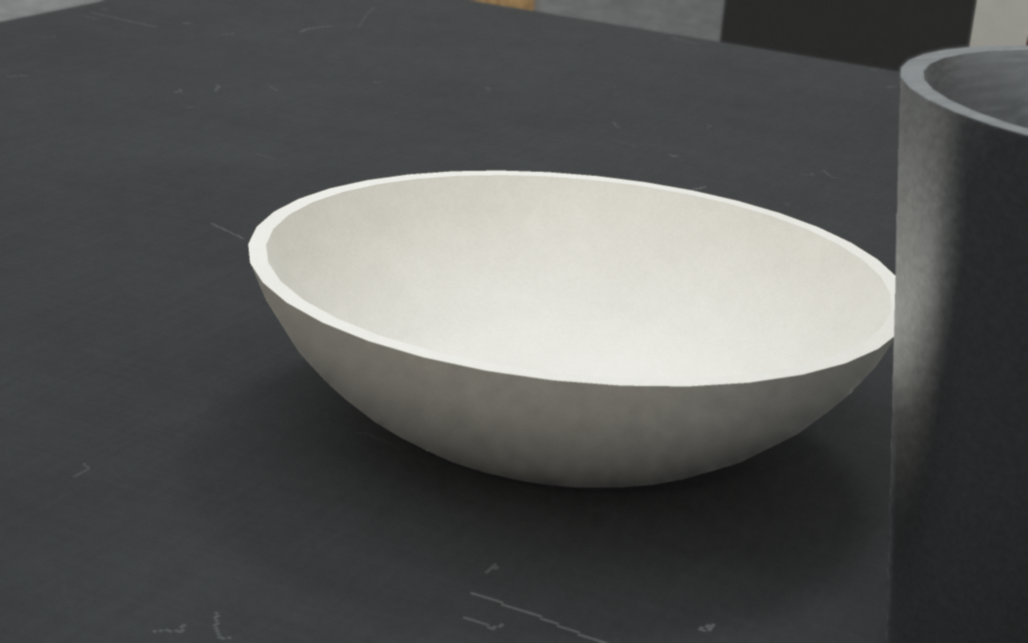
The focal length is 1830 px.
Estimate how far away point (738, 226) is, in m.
0.365
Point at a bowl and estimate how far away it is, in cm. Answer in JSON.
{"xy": [573, 313], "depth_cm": 36.7}
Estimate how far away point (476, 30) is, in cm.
67.6
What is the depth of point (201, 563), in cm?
27.5
